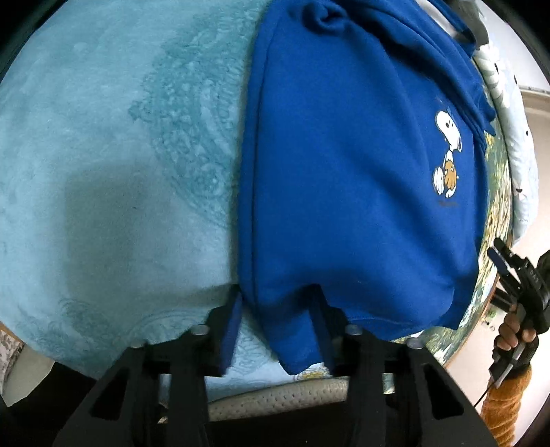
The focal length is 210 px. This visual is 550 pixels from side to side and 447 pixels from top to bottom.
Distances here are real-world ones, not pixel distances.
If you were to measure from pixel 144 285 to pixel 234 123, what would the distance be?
0.119 m

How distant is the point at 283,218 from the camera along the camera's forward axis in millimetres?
116

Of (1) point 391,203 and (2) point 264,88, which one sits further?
(1) point 391,203

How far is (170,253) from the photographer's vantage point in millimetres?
120

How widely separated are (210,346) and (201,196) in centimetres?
8.3

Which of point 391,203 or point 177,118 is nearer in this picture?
point 177,118

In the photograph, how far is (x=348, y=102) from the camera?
0.346ft

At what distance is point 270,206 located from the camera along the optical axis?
0.114 m

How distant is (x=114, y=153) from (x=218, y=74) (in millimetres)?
79

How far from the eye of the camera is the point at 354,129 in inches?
4.36

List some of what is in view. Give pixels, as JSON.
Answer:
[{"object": "orange sleeve", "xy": [505, 416]}]

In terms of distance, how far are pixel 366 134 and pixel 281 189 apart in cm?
6.7

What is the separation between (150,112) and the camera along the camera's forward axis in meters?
0.093

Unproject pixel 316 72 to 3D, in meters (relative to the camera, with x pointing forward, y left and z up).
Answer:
(0.098, -0.026, 0.098)

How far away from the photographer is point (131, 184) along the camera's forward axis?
0.103 meters

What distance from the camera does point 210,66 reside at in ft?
0.307

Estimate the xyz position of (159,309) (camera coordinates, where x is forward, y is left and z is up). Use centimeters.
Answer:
(12.8, 8.2, -5.4)
